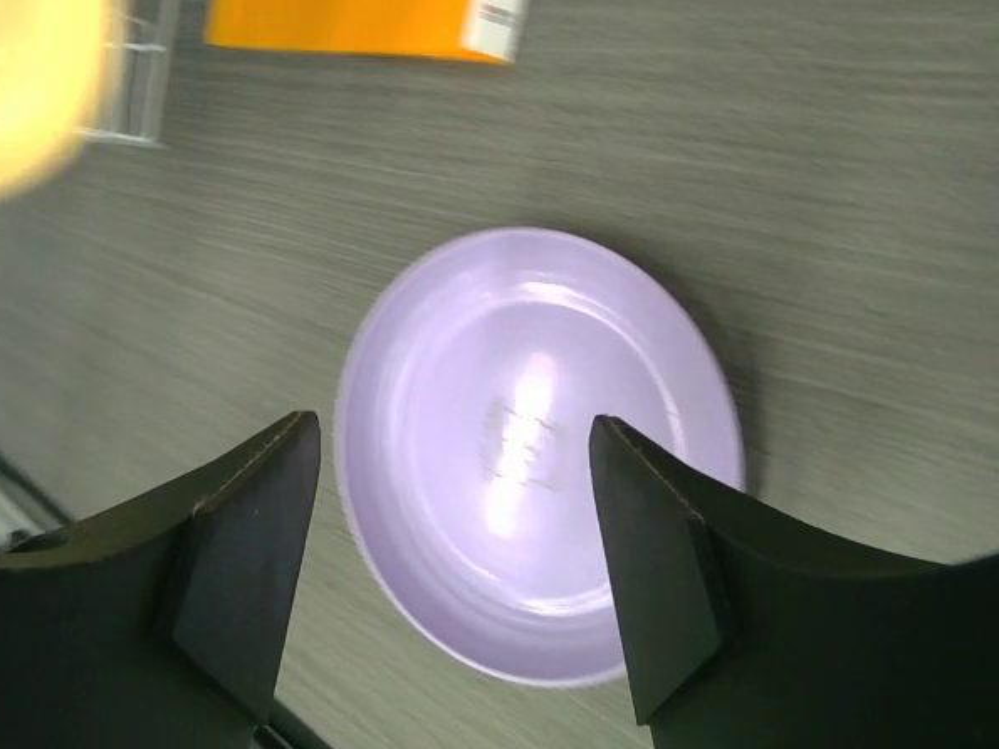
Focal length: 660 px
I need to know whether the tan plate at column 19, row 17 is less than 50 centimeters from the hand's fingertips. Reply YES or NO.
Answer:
YES
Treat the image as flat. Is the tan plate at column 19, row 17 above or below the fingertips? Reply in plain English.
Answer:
In the image, the tan plate at column 19, row 17 is above the fingertips.
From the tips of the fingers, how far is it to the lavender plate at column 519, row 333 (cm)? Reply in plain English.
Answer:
I estimate 16.2 centimeters.
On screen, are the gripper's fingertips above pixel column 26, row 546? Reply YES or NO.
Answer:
YES.
